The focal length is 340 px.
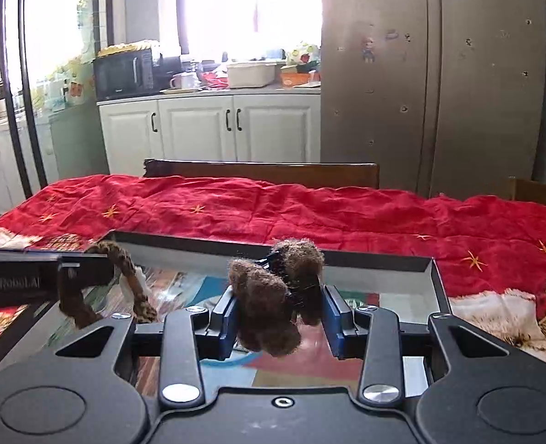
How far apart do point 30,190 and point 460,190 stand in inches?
82.52

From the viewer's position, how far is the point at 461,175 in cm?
117.7

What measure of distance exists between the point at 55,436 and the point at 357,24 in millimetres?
1278

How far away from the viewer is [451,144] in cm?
114.1

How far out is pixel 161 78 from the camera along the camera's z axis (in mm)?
1751

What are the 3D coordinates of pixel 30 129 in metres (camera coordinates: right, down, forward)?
(-1.301, -0.481, 1.435)

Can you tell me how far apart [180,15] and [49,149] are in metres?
1.196

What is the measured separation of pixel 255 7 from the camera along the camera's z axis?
5.875ft

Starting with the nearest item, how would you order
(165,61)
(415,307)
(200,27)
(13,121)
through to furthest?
1. (415,307)
2. (13,121)
3. (165,61)
4. (200,27)

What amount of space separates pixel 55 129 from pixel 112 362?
2113mm

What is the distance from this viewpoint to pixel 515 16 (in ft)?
2.791

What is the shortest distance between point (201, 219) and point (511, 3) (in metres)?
1.321

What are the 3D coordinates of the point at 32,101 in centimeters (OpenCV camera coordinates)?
(-131.4, -63.9, 143.6)

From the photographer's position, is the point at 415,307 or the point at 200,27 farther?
the point at 200,27

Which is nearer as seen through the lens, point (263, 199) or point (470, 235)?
point (470, 235)

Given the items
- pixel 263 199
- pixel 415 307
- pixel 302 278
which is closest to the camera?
pixel 302 278

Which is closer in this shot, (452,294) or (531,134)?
(452,294)

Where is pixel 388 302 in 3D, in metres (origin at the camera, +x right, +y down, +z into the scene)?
(0.096, 0.067, 0.270)

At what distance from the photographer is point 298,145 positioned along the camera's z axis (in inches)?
65.17

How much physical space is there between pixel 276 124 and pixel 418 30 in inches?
33.01

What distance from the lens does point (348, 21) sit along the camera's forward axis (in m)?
1.037

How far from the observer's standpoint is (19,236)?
40.2 cm

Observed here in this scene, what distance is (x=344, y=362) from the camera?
0.221m
